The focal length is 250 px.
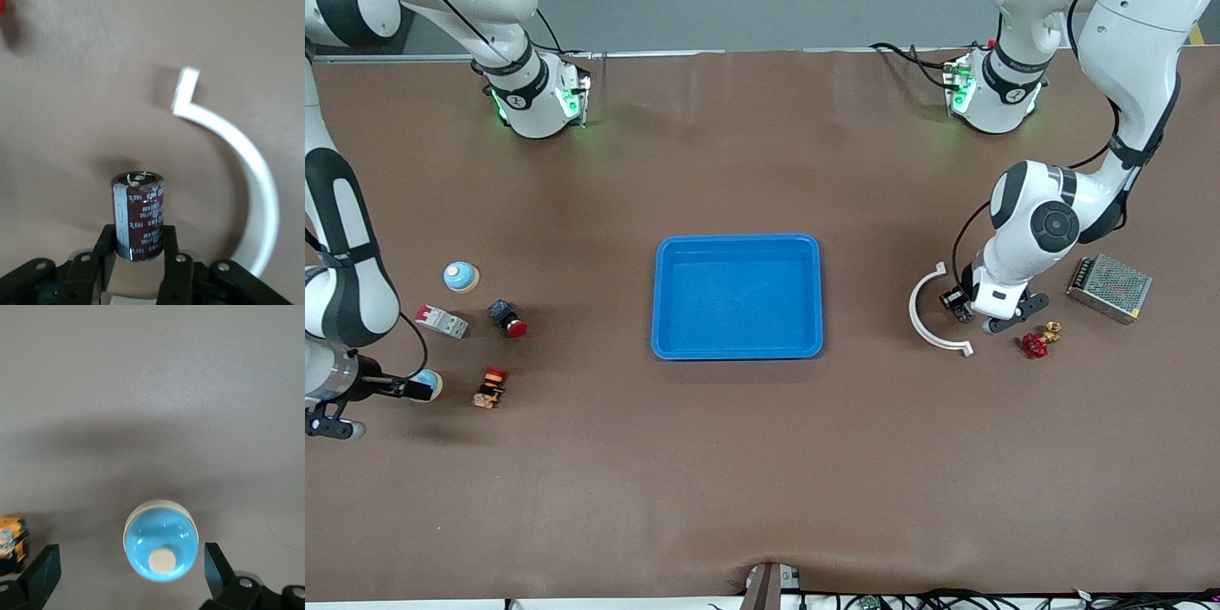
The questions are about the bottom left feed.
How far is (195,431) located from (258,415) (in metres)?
0.05

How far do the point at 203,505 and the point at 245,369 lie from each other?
117mm

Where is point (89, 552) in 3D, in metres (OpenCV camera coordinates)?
(-0.057, 0.086, 0.221)

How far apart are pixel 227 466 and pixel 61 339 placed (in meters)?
0.17

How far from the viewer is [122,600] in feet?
0.75

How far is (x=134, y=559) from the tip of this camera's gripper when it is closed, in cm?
3.0

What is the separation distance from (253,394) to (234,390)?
0.01m

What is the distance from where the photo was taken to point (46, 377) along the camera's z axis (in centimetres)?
19.7

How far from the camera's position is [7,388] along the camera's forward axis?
19.8 cm

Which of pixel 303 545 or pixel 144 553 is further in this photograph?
pixel 303 545

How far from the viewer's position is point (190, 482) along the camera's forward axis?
0.696 ft

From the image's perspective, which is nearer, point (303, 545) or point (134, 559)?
point (134, 559)

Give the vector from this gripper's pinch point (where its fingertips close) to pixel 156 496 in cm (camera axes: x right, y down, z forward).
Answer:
(1.7, -2.6, 5.1)

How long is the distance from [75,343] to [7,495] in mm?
142

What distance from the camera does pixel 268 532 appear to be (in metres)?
0.22

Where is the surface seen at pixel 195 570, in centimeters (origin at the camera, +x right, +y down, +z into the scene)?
(3.9, 10.3, 22.4)

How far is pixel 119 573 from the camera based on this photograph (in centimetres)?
22.5

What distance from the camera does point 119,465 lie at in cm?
20.9

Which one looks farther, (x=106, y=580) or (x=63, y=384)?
(x=106, y=580)

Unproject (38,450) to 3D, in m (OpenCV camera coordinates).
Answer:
(-0.097, -0.006, 0.206)

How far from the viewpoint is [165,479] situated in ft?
0.69

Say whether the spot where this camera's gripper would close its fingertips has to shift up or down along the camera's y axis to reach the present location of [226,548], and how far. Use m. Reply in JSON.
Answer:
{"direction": "down", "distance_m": 0.022}

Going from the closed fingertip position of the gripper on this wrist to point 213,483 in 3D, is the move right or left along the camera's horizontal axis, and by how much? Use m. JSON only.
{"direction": "right", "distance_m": 0.066}

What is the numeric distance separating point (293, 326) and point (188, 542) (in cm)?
18.6

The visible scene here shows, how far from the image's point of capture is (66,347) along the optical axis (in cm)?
19.3
